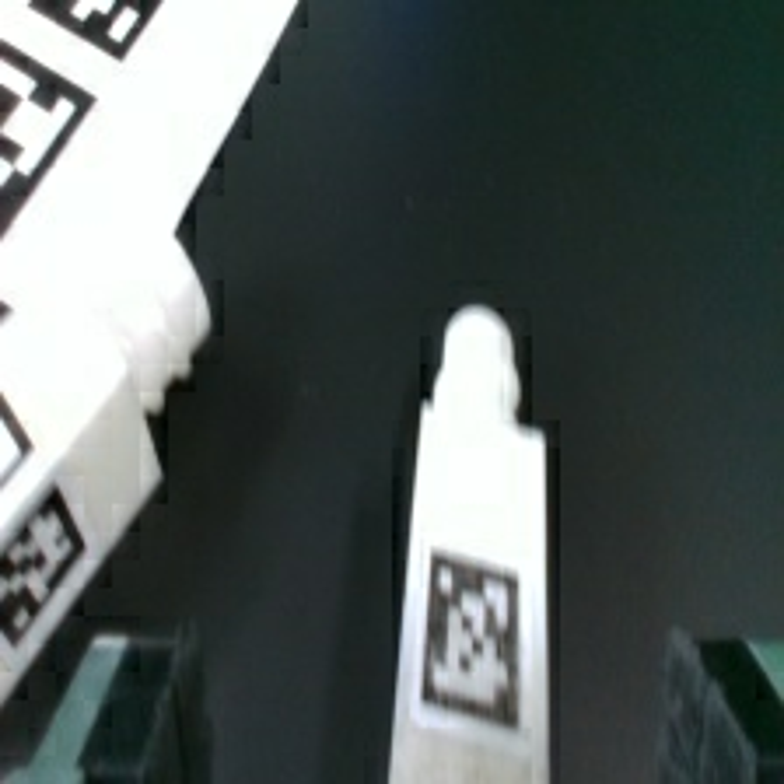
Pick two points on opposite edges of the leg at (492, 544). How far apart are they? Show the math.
Physical span ≈ 3.0 cm
Edges: (411, 544), (544, 544)
Span in the image = 544 - 411 = 133 px
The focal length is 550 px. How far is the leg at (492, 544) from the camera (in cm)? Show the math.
Depth = focal length * physical span / span in the image = 550 * 3.0 / 133 = 12.4 cm
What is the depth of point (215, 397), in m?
0.17
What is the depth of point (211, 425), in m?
0.17
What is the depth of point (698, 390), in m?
0.19
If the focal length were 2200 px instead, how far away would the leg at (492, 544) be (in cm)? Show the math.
Depth = focal length * physical span / span in the image = 2200 * 3.0 / 133 = 49.6 cm
